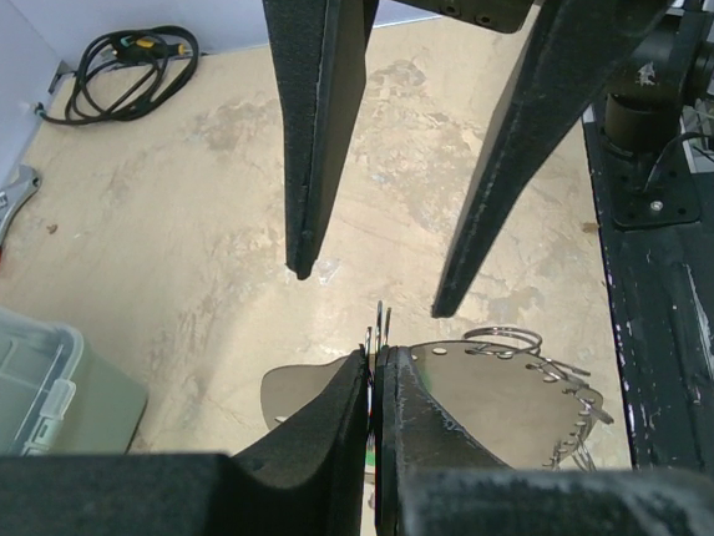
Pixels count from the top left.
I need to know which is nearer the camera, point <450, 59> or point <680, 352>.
point <680, 352>

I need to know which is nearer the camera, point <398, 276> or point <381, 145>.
point <398, 276>

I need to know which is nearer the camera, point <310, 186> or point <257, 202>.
point <310, 186>

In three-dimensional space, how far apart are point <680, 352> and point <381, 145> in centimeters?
35.1

